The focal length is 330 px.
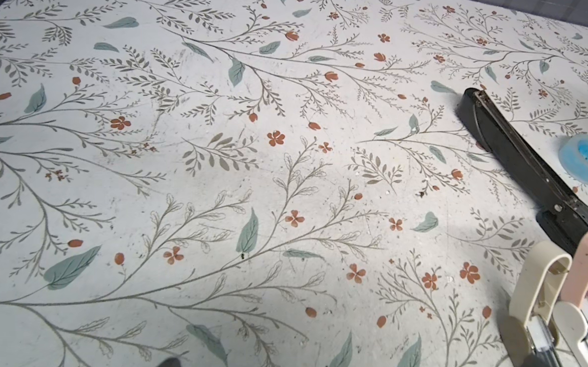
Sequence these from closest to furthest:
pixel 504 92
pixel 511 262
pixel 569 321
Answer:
pixel 569 321
pixel 511 262
pixel 504 92

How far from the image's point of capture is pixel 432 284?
0.244 m

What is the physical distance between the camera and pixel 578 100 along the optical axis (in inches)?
14.92

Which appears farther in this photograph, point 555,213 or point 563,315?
point 555,213

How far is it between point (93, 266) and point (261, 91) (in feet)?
0.644

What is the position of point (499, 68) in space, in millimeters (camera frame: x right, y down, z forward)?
(270, -142, 402)

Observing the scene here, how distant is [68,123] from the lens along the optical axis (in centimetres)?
30.9

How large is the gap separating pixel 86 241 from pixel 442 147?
30.4cm

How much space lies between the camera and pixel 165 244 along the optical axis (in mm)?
255

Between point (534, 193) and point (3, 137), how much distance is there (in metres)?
0.443

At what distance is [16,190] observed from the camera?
27.3 cm

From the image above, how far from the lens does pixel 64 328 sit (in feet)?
0.735

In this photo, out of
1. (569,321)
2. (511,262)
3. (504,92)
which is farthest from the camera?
(504,92)

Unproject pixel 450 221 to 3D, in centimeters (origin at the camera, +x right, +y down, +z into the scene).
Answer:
(13.7, 3.1, 27.4)

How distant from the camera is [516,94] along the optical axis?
14.78 inches

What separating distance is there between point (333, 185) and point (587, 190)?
267 millimetres

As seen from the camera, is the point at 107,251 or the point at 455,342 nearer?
the point at 455,342

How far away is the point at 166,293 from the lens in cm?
23.6

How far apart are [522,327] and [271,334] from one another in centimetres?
17.0

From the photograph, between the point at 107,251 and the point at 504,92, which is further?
the point at 504,92

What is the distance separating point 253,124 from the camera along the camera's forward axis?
0.321 metres

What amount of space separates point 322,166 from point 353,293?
10.8 centimetres

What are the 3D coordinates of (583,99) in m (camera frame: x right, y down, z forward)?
(0.378, -0.103, 0.381)
